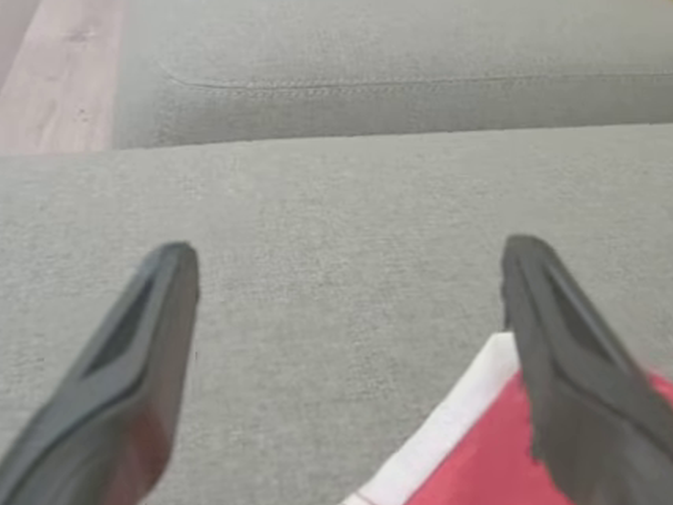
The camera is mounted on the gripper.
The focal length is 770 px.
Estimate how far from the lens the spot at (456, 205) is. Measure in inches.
14.8 in
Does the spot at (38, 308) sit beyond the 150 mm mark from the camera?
Yep
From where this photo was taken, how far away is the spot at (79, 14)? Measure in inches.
61.5 in
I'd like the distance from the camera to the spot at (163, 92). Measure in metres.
0.595 m
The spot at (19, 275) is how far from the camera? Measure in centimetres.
32.8 cm
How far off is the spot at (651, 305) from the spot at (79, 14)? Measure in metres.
1.504 m
